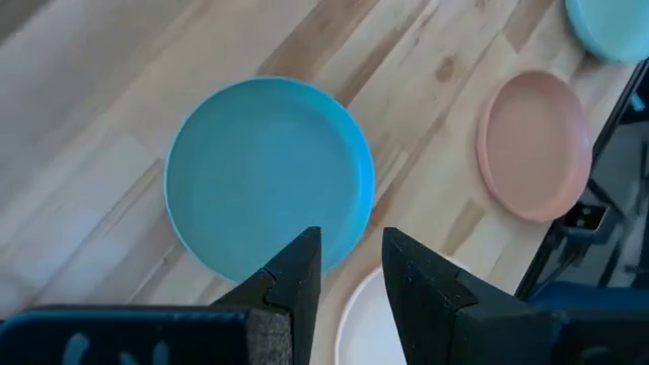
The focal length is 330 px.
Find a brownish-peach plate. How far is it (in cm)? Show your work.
Position in the image: (532, 143)
Endpoints: (534, 71), (534, 220)
Size in pixels = 220 − 71 = 149 px
Real size ≈ 18.7 cm
Distance from the camera = focal length × real size ÷ size in pixels = 330 × 18.7 ÷ 149 = 41.4 cm
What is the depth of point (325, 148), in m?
0.33
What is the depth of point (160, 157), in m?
0.28
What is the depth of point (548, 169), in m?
0.43
